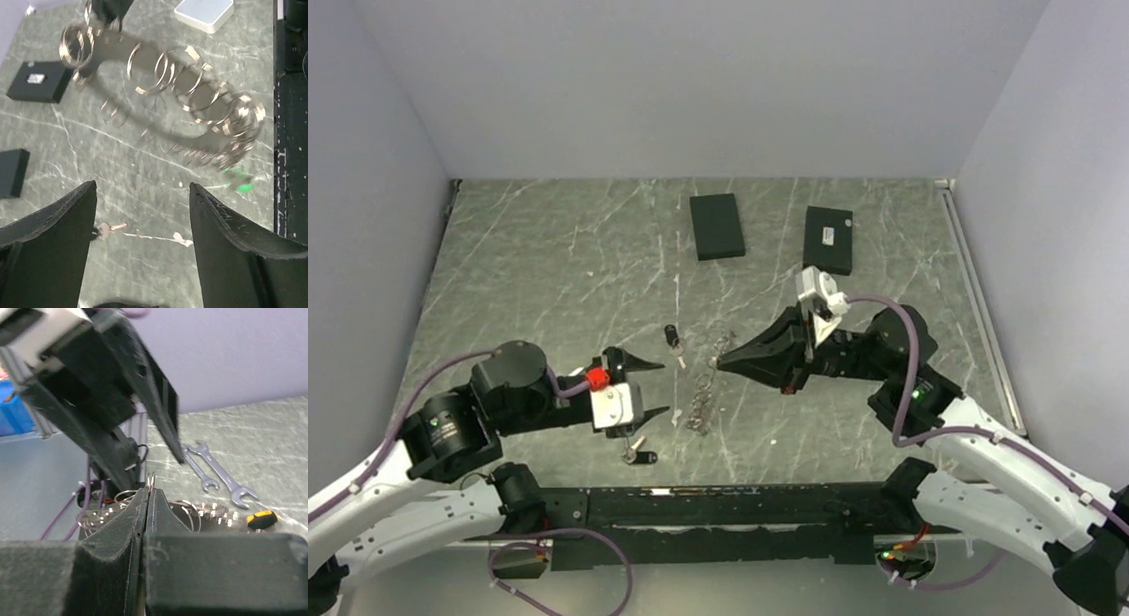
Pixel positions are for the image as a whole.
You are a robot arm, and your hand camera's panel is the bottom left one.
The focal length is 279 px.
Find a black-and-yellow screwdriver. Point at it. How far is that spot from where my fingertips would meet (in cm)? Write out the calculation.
Where the fingertips would meet: at (151, 495), depth ≈ 14.9 cm
Black-and-yellow screwdriver: at (260, 518), depth ≈ 46.5 cm
Forward = object depth - fingertip depth = 46.5 - 14.9 = 31.6 cm
Right of the fingertips ≈ 17.1 cm
Down from the fingertips ≈ 7.9 cm
Distance = √(forward² + right² + down²) = √(31.6² + 17.1² + 7.9²) = 36.8 cm
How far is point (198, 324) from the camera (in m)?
0.647
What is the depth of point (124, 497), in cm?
57.3
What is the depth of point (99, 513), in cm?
54.2
